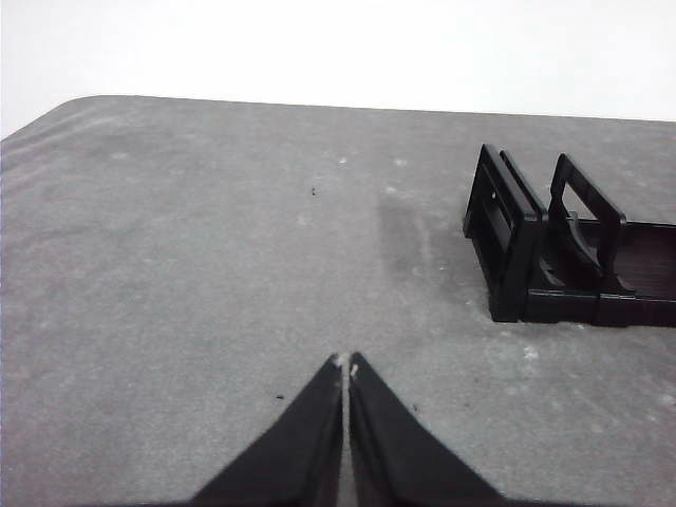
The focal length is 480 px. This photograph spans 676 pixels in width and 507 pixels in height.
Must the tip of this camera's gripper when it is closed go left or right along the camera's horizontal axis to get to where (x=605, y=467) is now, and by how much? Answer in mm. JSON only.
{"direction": "right", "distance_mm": 123}

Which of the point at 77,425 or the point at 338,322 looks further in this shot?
the point at 338,322

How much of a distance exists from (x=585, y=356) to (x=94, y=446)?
0.896 ft

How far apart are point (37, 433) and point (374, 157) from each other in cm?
41.3

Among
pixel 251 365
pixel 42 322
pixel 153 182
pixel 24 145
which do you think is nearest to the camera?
pixel 251 365

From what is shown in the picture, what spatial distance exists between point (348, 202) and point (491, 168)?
0.15 m

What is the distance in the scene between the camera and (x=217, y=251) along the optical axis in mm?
369

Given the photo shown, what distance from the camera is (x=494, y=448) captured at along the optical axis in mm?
236

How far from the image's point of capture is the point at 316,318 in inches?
12.20

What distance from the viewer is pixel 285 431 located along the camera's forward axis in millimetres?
85

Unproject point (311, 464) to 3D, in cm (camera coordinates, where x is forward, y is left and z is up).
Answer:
(7.6, 0.6, -3.3)

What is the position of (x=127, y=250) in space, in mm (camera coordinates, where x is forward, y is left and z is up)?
(365, 166, 2)

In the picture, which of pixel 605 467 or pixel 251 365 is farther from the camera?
pixel 251 365

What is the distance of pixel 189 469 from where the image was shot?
0.22m

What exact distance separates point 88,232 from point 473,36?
1.785 feet

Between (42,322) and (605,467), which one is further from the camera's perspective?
(42,322)

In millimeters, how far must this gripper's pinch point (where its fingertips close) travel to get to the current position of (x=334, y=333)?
177

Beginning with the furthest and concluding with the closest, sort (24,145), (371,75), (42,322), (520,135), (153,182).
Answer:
1. (371,75)
2. (520,135)
3. (24,145)
4. (153,182)
5. (42,322)

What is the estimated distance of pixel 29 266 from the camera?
13.48 inches

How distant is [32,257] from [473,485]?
0.38m

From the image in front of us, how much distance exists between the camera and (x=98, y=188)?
451 mm

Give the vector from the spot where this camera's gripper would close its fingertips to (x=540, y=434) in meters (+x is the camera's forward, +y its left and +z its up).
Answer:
(0.121, -0.097, -0.062)

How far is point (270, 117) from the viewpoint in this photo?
0.65 m

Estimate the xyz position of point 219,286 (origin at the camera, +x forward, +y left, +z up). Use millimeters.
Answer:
(333, 88, -23)

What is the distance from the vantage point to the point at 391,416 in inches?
3.50

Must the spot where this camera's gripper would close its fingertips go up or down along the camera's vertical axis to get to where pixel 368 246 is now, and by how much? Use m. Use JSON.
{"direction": "up", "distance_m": 0.036}

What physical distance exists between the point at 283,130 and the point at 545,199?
12.74 inches
